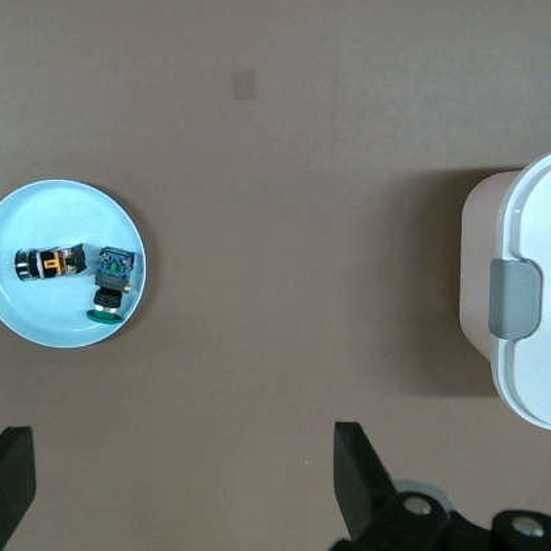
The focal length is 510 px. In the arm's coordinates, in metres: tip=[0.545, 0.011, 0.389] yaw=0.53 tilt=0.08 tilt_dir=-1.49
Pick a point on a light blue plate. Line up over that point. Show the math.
Light blue plate: pixel (55, 213)
Going straight down, the gripper lands at: (221, 242)
Gap right in the image ~ -0.180 m
Gap up in the image ~ 0.036 m
Image right, in the arm's axes = (cos(yaw), sin(yaw)) = (cos(0.53), sin(0.53)) = (0.863, 0.506)
Image up, in the arm's axes = (-sin(yaw), cos(yaw)) = (-0.506, 0.863)
Move = gap right * image right + gap up * image up = -0.180 * (0.863, 0.506) + 0.036 * (-0.506, 0.863) = (-0.174, -0.060) m
New position = tip + move = (0.545, 0.011) + (-0.174, -0.060) = (0.371, -0.049) m
Distance to move = sqrt((-0.174)**2 + (-0.060)**2) = 0.184 m
Lined up already (within 0.02 m)? 0.184 >= 0.02, so no
